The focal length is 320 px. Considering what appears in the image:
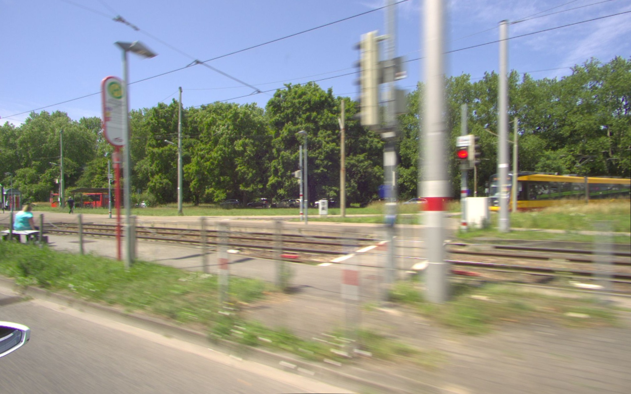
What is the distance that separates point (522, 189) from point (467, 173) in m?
41.0

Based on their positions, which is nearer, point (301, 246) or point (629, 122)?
point (301, 246)

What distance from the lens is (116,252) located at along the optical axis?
7.94 meters

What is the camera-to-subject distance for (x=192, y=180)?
1993 inches

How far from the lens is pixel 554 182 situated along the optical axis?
28279mm

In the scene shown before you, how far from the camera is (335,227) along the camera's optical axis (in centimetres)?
1464

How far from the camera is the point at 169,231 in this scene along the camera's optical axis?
14663 mm

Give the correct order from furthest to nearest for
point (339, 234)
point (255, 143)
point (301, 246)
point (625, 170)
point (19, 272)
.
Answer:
point (625, 170)
point (255, 143)
point (339, 234)
point (301, 246)
point (19, 272)

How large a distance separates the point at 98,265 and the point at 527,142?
65.9m

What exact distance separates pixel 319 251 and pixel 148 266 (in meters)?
4.46

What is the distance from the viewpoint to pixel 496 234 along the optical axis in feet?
36.8

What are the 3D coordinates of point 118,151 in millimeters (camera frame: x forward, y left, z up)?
(6758, 4125, 1037)

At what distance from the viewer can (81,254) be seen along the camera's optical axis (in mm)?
6946

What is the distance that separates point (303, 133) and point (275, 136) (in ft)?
90.3

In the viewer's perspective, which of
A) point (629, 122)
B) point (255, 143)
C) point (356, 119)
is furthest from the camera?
point (629, 122)

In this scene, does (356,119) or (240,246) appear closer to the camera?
(356,119)

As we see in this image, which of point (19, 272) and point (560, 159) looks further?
point (560, 159)

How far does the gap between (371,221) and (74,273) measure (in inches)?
579

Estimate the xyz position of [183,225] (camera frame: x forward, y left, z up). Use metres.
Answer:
(17.32, 7.11, -1.17)

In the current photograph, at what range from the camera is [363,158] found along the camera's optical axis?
3751 cm

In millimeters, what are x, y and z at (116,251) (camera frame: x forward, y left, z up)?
(8036, 4961, -1164)

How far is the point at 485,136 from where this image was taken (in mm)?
52181

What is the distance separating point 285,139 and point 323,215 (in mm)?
25236
